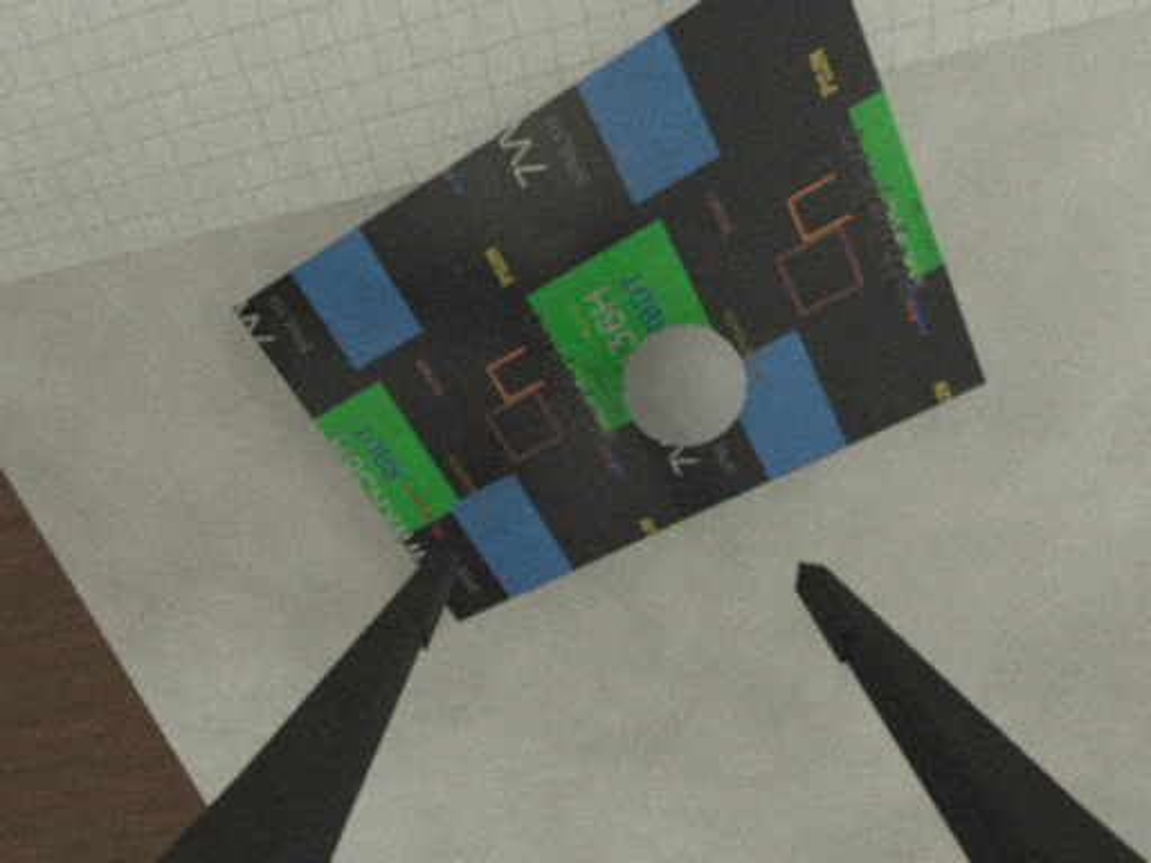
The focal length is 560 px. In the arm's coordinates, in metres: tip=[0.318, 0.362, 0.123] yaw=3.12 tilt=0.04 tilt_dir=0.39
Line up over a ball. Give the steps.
Ball: at (684, 385)
Spot straight below the gripper: (619, 441)
Offset right in the image ≈ 0.017 m
Offset up in the image ≈ 0.032 m
Image right, in the arm's axes = (cos(yaw), sin(yaw)) = (cos(3.12), sin(3.12)) = (-1.000, 0.022)
Image up, in the arm's axes = (-sin(yaw), cos(yaw)) = (-0.022, -1.000)
Move = offset right × image right + offset up × image up = 0.017 × (-1.000, 0.022) + 0.032 × (-0.022, -1.000) = (-0.018, -0.032) m
Target = tip + move = (0.318, 0.362) + (-0.018, -0.032) = (0.300, 0.330) m
Distance to move = √((-0.018)² + (-0.032)²) = 0.037 m
Lined up to begin with (within 0.02 m)? 0.037 ≥ 0.02, so no
